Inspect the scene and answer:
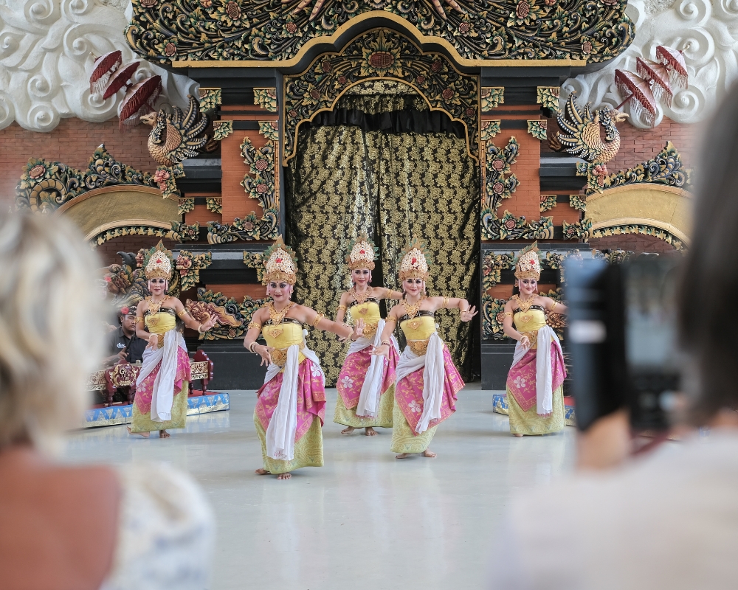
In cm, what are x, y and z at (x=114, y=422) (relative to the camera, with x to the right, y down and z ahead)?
(-224, 113, 712)

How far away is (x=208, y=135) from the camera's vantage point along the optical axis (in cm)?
966

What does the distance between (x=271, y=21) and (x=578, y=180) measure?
3931mm

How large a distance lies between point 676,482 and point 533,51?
30.0 ft

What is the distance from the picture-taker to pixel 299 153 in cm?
991

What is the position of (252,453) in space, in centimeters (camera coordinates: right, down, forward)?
(-80, 110, 561)

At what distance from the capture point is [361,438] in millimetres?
6422

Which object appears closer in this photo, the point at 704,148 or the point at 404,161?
the point at 704,148

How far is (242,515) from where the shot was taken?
3.97 meters

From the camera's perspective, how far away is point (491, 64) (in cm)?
911

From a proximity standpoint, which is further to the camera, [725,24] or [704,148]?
[725,24]

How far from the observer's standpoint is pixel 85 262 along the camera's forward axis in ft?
2.44

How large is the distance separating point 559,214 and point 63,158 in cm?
614

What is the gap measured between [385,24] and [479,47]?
1.13m

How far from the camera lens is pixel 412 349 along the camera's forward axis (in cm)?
569

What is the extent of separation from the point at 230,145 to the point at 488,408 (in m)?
4.19

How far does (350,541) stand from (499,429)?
331cm

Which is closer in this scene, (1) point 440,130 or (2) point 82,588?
(2) point 82,588

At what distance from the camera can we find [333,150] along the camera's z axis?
32.4 ft

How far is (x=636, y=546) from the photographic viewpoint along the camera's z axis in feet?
1.75

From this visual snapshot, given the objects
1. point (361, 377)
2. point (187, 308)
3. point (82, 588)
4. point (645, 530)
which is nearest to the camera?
point (645, 530)

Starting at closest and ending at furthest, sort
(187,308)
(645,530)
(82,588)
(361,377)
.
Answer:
(645,530)
(82,588)
(361,377)
(187,308)

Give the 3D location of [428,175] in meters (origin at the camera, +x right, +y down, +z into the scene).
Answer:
(0.73, -1.46, 9.90)
